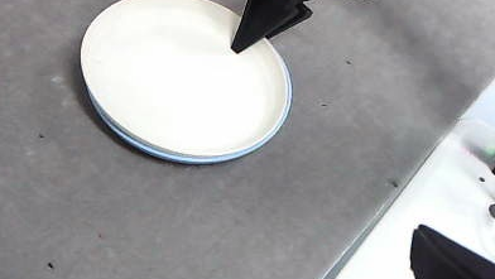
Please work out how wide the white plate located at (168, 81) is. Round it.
8 in.
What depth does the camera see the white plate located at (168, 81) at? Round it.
22 in.
